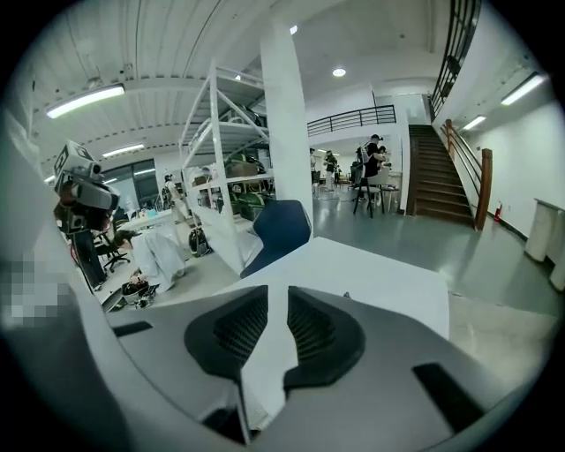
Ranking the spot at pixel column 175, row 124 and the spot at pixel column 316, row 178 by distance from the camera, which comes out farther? the spot at pixel column 316, row 178
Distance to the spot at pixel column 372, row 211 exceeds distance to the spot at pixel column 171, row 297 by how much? 42.7 in
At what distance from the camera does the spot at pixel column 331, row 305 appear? 2.8 in
